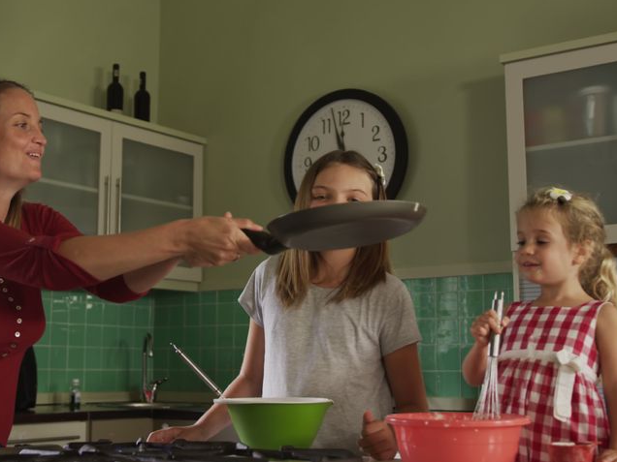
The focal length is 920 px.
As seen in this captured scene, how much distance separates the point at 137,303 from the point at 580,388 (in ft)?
9.50

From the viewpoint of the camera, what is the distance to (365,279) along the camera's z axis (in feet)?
5.62

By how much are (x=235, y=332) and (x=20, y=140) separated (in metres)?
2.57

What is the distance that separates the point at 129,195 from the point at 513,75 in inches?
65.7

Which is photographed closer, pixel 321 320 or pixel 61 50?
pixel 321 320

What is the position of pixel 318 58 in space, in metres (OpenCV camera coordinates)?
(0.04, -0.76, 4.03)

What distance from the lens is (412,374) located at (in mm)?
1633

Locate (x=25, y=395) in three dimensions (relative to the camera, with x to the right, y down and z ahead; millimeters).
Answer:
(-1027, 599, 3292)

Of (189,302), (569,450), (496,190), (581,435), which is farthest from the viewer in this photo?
(189,302)

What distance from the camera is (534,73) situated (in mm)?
3138

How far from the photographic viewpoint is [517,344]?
1.78 m

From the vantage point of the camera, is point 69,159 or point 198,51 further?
point 198,51

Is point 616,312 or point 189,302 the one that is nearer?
point 616,312

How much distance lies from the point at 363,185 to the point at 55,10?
2689mm

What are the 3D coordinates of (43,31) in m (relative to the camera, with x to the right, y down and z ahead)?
(-1.15, -0.86, 3.91)

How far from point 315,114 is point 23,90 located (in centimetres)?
239

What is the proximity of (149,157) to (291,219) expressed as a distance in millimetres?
2886

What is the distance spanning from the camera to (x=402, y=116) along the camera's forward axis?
3.76 metres

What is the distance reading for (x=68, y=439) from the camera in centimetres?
323

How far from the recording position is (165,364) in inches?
168

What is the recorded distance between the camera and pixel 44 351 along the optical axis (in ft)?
12.3

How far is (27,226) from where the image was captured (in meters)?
1.68

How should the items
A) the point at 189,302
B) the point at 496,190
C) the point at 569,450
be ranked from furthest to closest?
the point at 189,302, the point at 496,190, the point at 569,450
